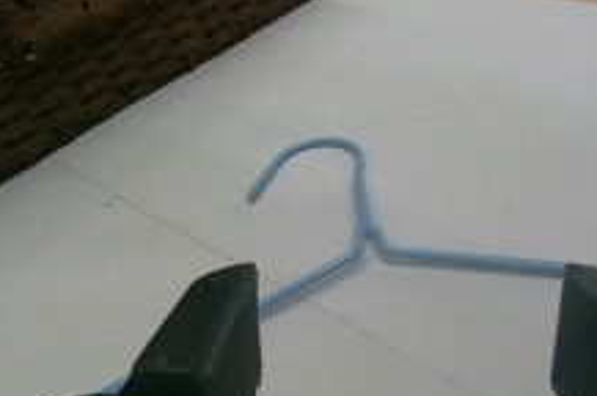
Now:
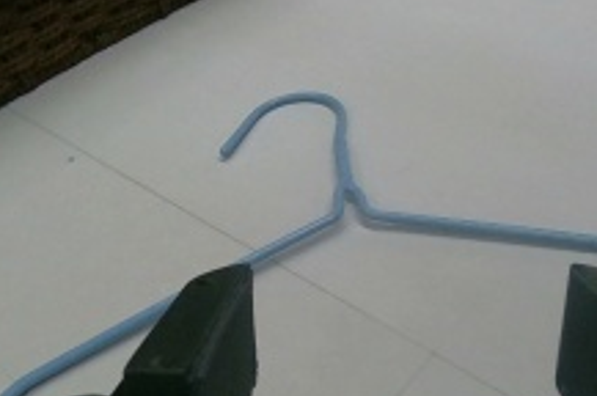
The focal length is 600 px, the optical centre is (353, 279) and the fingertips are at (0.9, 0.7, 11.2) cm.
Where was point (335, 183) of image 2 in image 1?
[355, 222]
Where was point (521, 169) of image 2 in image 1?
[531, 204]
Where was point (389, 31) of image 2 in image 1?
[402, 78]
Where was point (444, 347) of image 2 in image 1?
[460, 374]
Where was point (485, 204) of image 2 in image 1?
[497, 239]
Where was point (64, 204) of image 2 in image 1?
[104, 247]
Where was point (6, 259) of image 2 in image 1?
[52, 299]
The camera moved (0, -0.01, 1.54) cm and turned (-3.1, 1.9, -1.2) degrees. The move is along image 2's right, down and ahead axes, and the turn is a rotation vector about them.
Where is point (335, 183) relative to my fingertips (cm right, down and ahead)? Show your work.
Match in image 1: (355, 222)
Lens distortion: small
Without the rotation = (355, 222) rotated by (3.1, -1.9, 1.2) degrees = (337, 189)
Disparity in y = 189 - 183 = 6 px, too small to triangulate
Depth ~ 25.5 cm
Right of the camera = (x - centre x) * depth / focal length = (335 - 353) * 25.5 / 600 = -0.8 cm
Down from the camera = (y - centre y) * depth / focal length = (183 - 279) * 25.5 / 600 = -4.1 cm
From the fingertips = (right, down, depth) - fingertips = (-0.8, -4.1, 25.5) - (0.9, 0.7, 11.2) = (-1.7, -4.8, 14.3) cm
Would the fingertips close on that exact spot? no
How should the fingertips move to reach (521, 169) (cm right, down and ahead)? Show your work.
Match in image 1: (531, 204)
Lens distortion: small
Without the rotation = (531, 204) rotated by (3.1, -1.9, 1.2) degrees = (513, 175)
Disparity in x = 513 - 521 = -8 px, too small to triangulate
Depth ~ 24.8 cm
Right of the camera = (x - centre x) * depth / focal length = (521 - 353) * 24.8 / 600 = 6.9 cm
Down from the camera = (y - centre y) * depth / focal length = (169 - 279) * 24.8 / 600 = -4.5 cm
From the fingertips = (right, down, depth) - fingertips = (6.9, -4.5, 24.8) - (0.9, 0.7, 11.2) = (6.0, -5.2, 13.6) cm
Would the fingertips close on that exact spot? no
